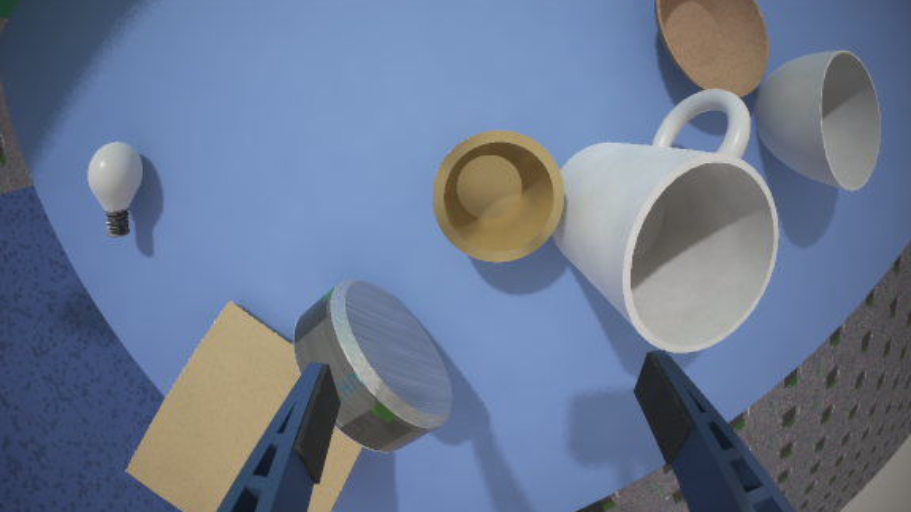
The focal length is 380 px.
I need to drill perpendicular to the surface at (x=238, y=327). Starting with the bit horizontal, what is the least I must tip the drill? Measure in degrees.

about 41 degrees

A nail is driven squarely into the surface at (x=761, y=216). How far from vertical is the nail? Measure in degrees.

about 90 degrees

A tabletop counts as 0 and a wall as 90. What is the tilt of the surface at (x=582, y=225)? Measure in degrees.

about 90 degrees

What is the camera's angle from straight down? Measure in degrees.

about 18 degrees

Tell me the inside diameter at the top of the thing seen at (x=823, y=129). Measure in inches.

about 3.2 inches

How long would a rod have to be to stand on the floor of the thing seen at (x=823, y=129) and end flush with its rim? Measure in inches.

about 2.5 inches

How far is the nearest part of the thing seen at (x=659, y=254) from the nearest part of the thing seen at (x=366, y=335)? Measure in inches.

about 3.5 inches

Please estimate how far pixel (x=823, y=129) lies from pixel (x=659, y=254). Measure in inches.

about 6.8 inches

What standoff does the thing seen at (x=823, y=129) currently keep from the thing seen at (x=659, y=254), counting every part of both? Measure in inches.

about 2.5 inches

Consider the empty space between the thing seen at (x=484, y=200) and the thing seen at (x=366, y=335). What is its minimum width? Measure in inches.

about 1.9 inches

